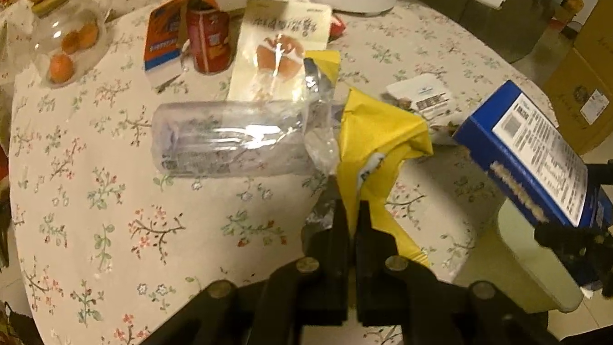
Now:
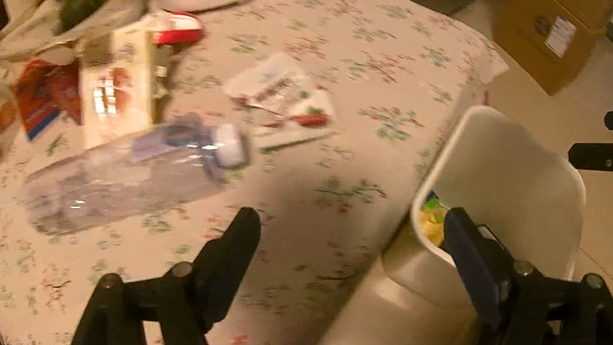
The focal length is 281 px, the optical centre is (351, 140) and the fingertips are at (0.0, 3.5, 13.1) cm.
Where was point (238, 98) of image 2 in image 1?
[403, 100]
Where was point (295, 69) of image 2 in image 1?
[445, 91]
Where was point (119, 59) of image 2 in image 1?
[291, 29]
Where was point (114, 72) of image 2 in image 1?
[284, 39]
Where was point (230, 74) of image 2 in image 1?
[378, 77]
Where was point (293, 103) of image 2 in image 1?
[439, 115]
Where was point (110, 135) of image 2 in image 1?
[265, 95]
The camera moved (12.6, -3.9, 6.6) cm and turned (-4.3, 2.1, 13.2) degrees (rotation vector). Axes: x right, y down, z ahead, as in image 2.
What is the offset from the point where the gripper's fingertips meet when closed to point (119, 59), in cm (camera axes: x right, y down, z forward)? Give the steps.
Match in image 1: (291, 29)
Lens distortion: too large to triangulate
Depth by eye ≈ 19.3 cm
Right of the camera ≈ -22.4 cm
Down from the camera ≈ -7.7 cm
Offset = (right, down, depth) − fingertips = (-22.4, -7.7, 19.3) − (0.0, 3.5, 13.1) = (-22.4, -11.2, 6.2) cm
Would closing now pinch that exact spot? no
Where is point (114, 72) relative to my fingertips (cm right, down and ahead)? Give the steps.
Match in image 1: (284, 39)
Lens distortion: too large to triangulate
Depth by eye ≈ 19.3 cm
Right of the camera ≈ -22.9 cm
Down from the camera ≈ -6.5 cm
Offset = (right, down, depth) − fingertips = (-22.9, -6.5, 19.3) − (0.0, 3.5, 13.1) = (-22.9, -10.0, 6.2) cm
Would closing now pinch that exact spot? no
